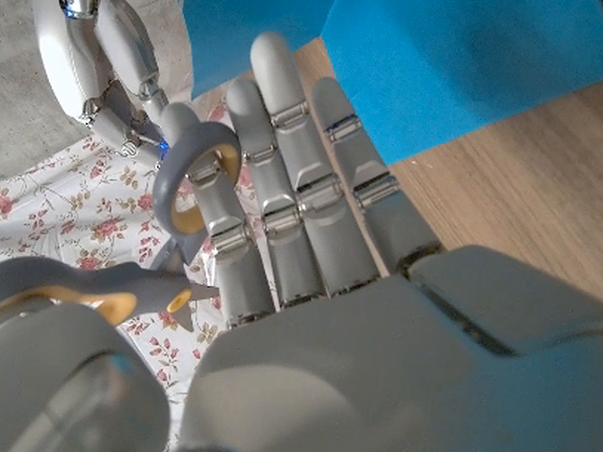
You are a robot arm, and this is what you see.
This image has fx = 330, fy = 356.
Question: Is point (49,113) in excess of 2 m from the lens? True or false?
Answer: false

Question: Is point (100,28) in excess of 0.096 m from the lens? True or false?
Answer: true

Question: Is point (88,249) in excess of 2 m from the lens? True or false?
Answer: false

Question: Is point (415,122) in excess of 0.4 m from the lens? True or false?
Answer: false

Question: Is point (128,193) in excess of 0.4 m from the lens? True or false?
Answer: true

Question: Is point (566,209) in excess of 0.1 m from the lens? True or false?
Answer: true

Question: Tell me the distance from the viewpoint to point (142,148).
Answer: roughly 0.288 m

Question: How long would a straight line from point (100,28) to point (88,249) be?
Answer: roughly 0.720 m

